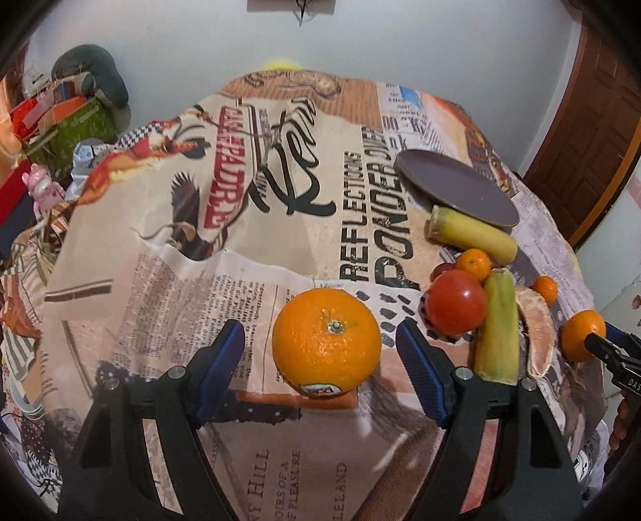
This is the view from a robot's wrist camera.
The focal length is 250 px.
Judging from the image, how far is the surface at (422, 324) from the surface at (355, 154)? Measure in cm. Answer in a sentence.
Measured in 3D, the distance from the surface at (422, 324) to the surface at (355, 154) is 25.2cm.
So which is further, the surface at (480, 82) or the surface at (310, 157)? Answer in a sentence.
Of the surface at (480, 82) and the surface at (310, 157), the camera is farther from the surface at (480, 82).
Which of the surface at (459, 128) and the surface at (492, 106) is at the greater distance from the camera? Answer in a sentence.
Ranking the surface at (459, 128) and the surface at (492, 106) by depth, the farther comes out as the surface at (492, 106).
